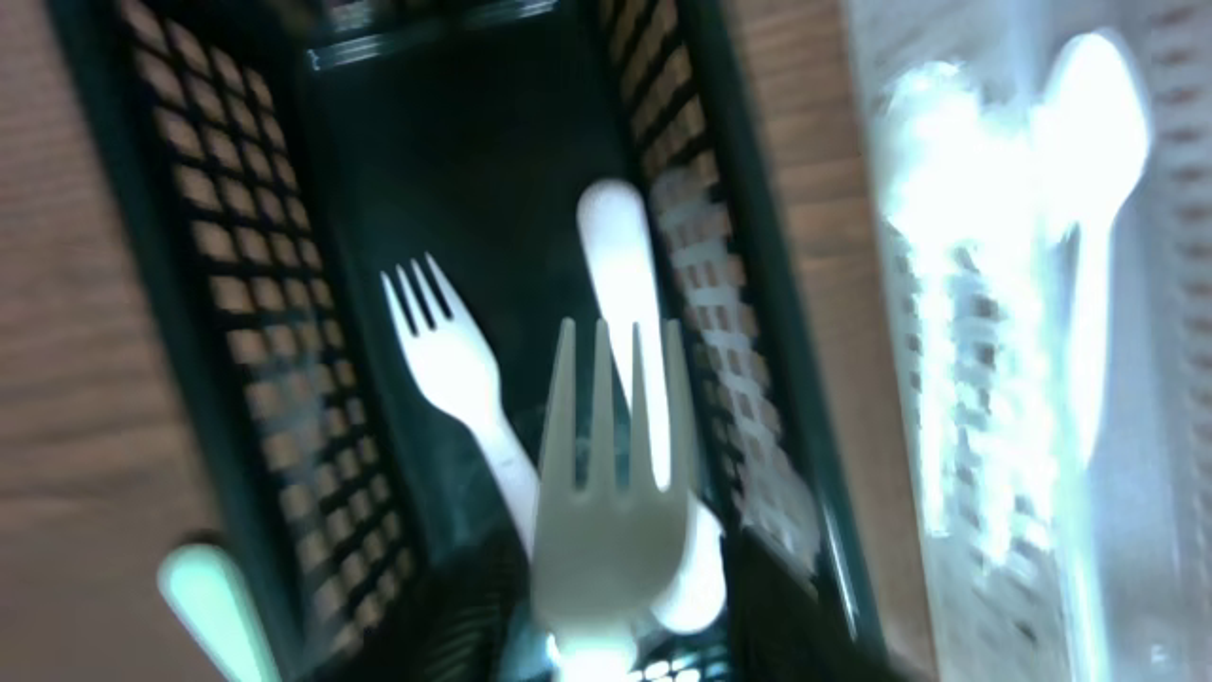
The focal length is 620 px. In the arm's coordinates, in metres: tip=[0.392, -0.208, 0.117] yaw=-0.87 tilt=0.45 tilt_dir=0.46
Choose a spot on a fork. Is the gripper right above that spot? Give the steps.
Fork: at (444, 347)
Going straight down, the gripper lands at: (568, 431)
Offset right in the picture ≈ -0.041 m
Offset up in the picture ≈ 0.029 m
Picture right, in the arm's axes = (cos(yaw), sin(yaw)) = (cos(-0.87), sin(-0.87)) = (0.645, -0.764)
Picture up, in the arm's axes = (-sin(yaw), cos(yaw)) = (0.764, 0.645)
Move = offset right × picture right + offset up × picture up = -0.041 × (0.645, -0.764) + 0.029 × (0.764, 0.645) = (-0.004, 0.050) m
Goal = tip + move = (0.392, -0.208) + (-0.004, 0.050) = (0.388, -0.158) m
Length of the move = √((-0.004)² + 0.050²) = 0.050 m
Lined up (within 0.02 m)? 0.050 ≥ 0.02, so no
